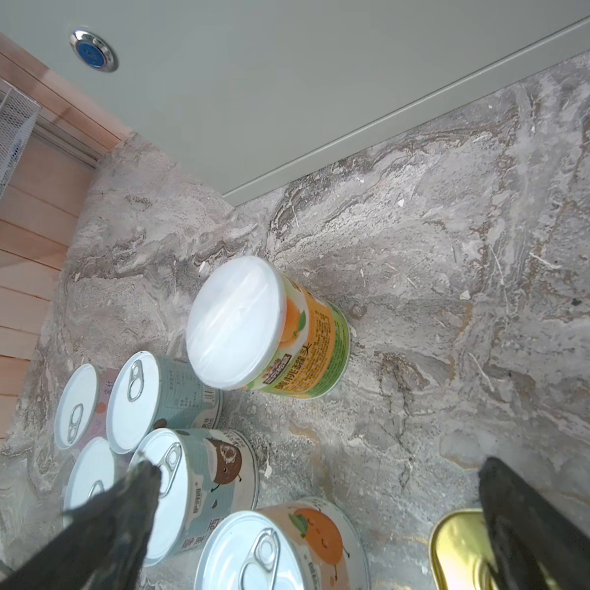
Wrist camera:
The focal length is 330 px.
tcp to the white-lidded can @ (81, 406) along the approach axis, how far
Give it in cm. Leave out the unit. Answer: 17.8
